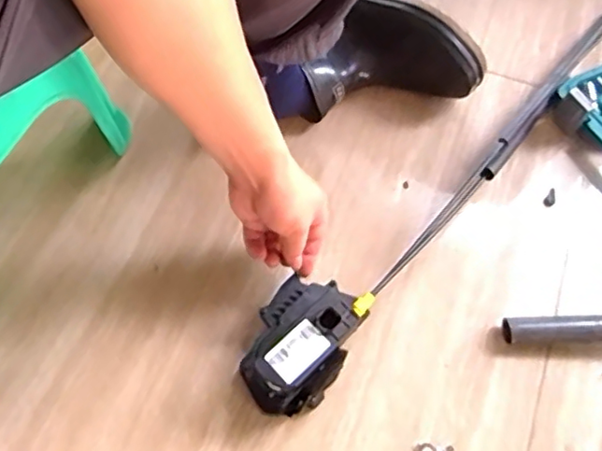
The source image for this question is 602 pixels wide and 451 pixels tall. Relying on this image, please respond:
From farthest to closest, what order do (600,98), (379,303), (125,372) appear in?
(600,98), (379,303), (125,372)

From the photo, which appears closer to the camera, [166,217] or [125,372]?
[125,372]

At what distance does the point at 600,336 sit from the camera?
606 mm

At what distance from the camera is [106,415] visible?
21.44 inches

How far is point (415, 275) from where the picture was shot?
2.093 ft

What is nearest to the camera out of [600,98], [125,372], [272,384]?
[272,384]

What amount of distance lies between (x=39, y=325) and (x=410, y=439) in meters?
0.376

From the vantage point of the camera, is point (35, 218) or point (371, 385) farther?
point (35, 218)

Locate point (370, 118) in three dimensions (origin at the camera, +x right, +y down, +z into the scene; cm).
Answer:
(8.2, -13.1, 71.3)

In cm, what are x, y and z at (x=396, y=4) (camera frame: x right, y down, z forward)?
(10.9, -25.6, 67.4)

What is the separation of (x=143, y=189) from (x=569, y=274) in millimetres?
464

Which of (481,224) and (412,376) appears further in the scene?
(481,224)

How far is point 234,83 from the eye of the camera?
1.358 ft

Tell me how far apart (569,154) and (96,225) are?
55.1 centimetres

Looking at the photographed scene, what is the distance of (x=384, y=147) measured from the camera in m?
0.698

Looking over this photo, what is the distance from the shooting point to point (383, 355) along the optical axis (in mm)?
597

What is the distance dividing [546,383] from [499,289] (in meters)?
0.094

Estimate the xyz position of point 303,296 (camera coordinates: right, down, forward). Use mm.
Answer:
(0, 67, 569)

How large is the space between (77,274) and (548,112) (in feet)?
1.879

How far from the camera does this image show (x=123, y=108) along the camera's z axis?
0.699 metres

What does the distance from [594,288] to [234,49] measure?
45.9cm

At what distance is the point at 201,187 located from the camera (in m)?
0.653

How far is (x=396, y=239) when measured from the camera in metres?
0.650
